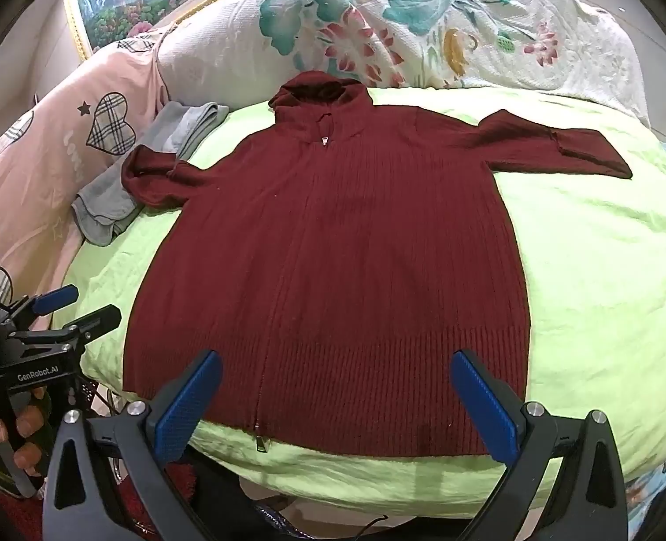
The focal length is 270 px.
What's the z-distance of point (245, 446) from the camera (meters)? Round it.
about 0.17 meters

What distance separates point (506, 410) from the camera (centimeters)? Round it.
about 6 centimeters

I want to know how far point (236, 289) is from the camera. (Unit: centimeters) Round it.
about 26 centimeters

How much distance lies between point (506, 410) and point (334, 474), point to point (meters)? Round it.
about 0.14 meters

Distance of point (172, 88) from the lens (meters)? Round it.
about 0.62 meters

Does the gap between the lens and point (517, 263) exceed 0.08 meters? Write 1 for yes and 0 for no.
1

